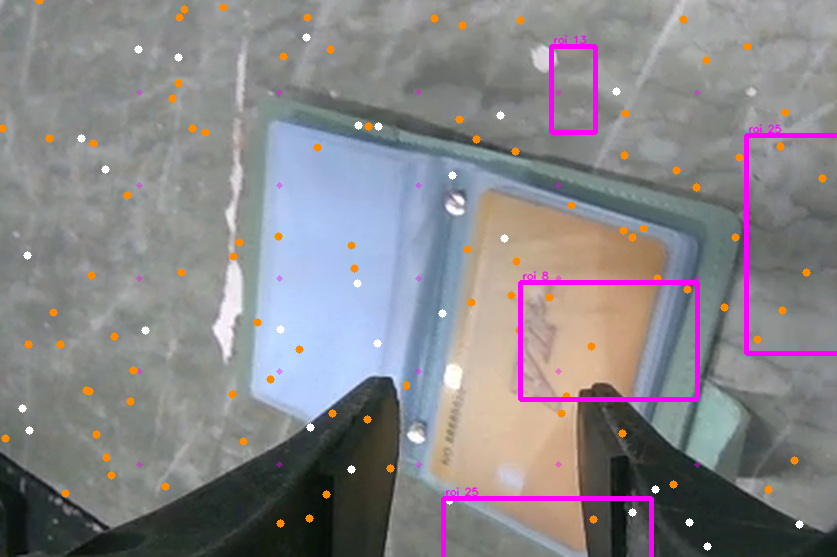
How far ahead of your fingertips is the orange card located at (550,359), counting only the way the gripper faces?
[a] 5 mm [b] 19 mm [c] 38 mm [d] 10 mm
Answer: [c]
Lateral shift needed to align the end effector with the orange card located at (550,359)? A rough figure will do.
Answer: Right by 11 mm
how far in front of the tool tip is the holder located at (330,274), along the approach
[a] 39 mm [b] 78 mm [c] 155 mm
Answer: [b]
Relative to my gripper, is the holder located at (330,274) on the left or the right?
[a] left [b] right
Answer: [a]
